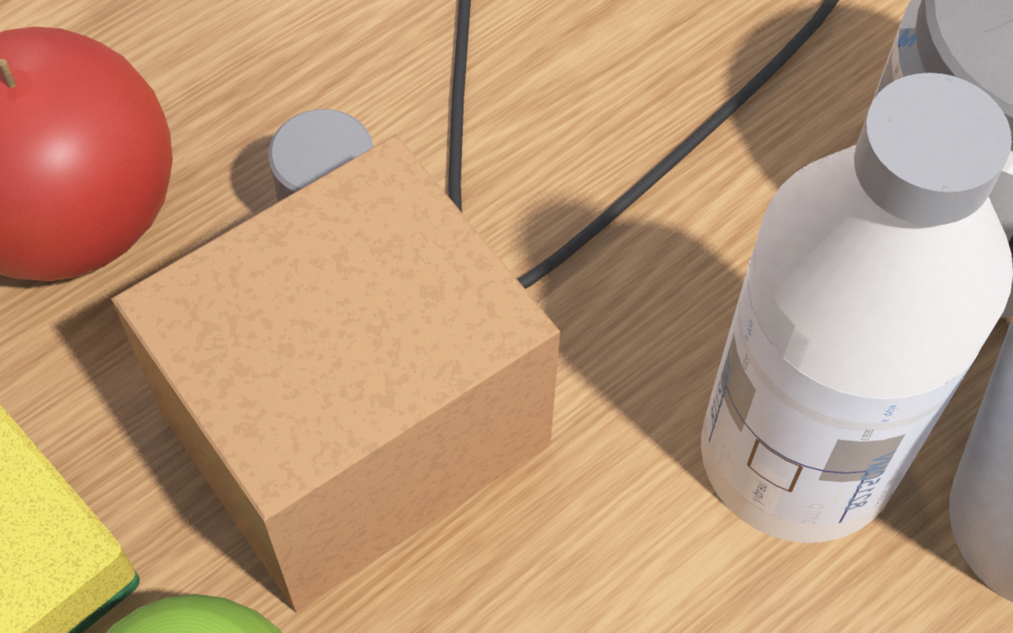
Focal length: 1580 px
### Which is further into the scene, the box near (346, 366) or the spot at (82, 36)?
Comparing how far the box near (346, 366) and the spot at (82, 36) are from the camera, the farther is the spot at (82, 36).

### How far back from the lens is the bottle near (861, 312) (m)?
The bottle near (861, 312) has a depth from the camera of 0.352 m.

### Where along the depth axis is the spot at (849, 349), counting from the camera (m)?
The distance between the camera and the spot at (849, 349) comes out to 0.358 m.

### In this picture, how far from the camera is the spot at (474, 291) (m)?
Relative to the camera, the spot at (474, 291) sits at a depth of 0.414 m.

